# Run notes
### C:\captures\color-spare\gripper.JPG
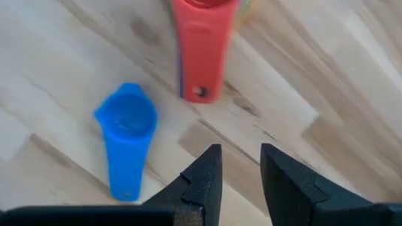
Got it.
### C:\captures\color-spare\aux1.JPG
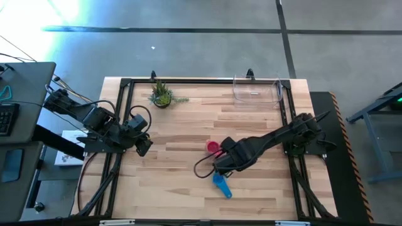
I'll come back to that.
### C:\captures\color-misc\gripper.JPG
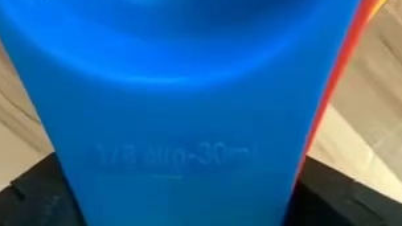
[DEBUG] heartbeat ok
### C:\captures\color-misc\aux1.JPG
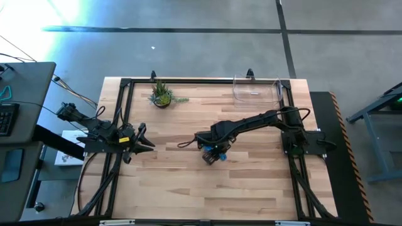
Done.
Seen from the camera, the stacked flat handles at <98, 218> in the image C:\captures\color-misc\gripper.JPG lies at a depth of 7.8 centimeters.
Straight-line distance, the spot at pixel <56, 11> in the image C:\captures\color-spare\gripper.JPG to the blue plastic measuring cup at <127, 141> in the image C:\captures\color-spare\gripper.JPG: 14.2 centimeters.
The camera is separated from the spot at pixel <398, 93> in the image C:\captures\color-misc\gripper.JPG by 14.6 centimeters.
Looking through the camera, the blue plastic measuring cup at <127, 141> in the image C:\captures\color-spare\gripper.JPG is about 25.1 centimeters away.
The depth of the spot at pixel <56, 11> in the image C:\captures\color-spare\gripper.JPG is 24.5 centimeters.
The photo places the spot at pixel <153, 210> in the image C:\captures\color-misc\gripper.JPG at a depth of 7.6 centimeters.
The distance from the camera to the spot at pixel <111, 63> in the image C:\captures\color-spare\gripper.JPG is 25.7 centimeters.
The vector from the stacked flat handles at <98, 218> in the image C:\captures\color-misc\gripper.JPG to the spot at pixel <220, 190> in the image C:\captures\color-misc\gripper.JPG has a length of 2.3 centimeters.
